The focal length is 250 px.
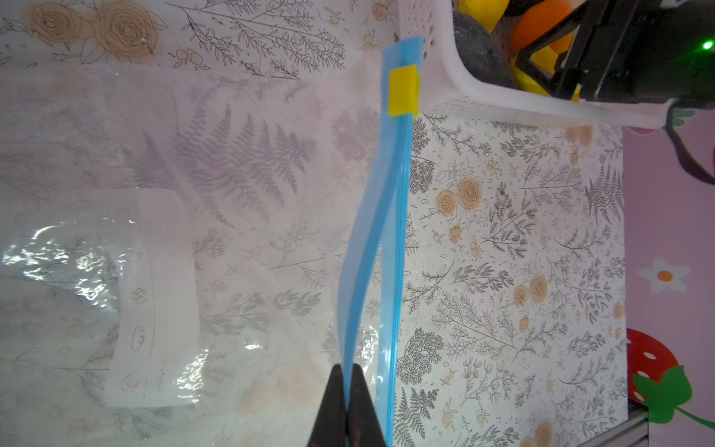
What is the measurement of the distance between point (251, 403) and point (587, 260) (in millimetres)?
532

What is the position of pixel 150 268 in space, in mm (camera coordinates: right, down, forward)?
(-157, 25, 200)

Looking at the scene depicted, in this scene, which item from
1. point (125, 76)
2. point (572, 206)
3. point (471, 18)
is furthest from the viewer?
point (572, 206)

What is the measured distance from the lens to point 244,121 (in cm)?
22.6

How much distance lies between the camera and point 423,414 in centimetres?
29.3

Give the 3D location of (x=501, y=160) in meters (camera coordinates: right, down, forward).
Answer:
(0.213, -0.095, 0.343)

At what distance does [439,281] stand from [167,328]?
0.28 m

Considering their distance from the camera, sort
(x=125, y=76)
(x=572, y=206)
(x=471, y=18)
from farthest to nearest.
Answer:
(x=572, y=206) → (x=471, y=18) → (x=125, y=76)

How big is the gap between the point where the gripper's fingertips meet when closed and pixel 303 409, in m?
0.19

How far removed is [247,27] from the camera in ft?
0.75

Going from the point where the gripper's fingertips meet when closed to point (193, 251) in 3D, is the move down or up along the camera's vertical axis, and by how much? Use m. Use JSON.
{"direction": "up", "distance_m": 0.037}

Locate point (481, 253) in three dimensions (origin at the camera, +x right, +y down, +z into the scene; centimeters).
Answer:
(17.8, 2.3, 32.9)

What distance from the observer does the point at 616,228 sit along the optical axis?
44.6 cm

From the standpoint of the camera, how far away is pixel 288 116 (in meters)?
0.24

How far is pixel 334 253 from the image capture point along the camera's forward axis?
0.838ft

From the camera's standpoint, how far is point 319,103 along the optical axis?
0.25 m

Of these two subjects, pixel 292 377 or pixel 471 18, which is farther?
pixel 471 18

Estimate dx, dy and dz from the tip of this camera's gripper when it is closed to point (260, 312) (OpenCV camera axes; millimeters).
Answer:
(-78, 16, 135)

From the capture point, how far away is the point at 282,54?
239mm

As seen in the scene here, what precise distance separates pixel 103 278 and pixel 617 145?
0.74 m

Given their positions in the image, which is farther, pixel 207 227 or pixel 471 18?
pixel 471 18

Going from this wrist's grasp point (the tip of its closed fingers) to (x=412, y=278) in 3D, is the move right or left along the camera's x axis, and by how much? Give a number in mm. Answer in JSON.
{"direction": "right", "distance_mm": 77}

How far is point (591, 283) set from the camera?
41.8 cm

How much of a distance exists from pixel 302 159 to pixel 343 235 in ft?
0.27

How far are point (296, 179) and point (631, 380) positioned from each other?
2.413 ft

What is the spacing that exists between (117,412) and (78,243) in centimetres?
12.4
